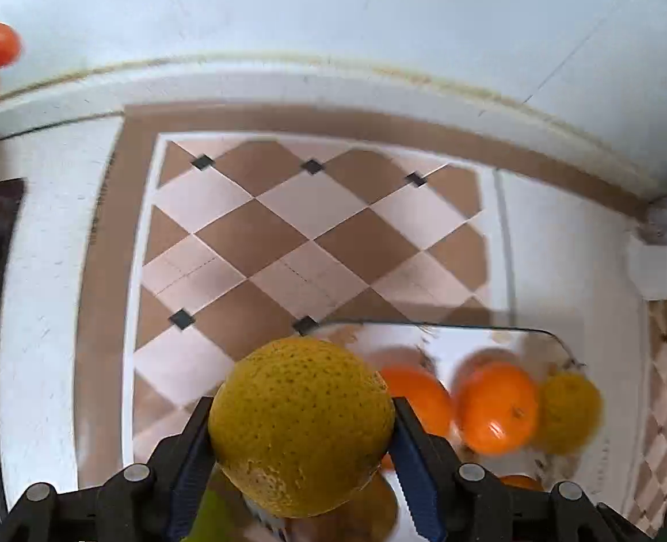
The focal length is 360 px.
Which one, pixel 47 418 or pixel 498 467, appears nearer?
pixel 47 418

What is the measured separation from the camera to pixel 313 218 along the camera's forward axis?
0.820 ft

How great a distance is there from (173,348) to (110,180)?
14.4cm

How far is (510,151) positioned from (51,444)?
0.471 meters

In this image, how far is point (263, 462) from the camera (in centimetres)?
7.7

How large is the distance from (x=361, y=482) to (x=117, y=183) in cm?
26.2

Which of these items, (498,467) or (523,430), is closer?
(523,430)

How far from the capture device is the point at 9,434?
0.167 m

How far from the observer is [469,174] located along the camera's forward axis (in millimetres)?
286

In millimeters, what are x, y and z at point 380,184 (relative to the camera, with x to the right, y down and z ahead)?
(36, -67, 267)

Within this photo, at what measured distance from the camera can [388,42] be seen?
218 mm

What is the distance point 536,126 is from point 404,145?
0.135 meters

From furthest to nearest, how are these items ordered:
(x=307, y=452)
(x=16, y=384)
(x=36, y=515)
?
(x=16, y=384) → (x=307, y=452) → (x=36, y=515)

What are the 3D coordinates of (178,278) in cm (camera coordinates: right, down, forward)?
(-10.5, 0.3, 22.3)

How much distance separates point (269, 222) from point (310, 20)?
0.150m

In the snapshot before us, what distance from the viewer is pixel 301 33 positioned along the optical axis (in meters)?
0.209

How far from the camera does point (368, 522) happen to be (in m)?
0.146

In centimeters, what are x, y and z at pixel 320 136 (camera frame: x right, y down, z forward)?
(-0.8, -10.8, 26.8)

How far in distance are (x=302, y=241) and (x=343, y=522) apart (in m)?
0.179

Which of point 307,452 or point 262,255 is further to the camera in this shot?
point 262,255

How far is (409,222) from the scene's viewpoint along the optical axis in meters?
0.263

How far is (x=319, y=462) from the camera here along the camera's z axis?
7.7 centimetres

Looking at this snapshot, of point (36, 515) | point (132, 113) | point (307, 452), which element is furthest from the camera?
point (132, 113)
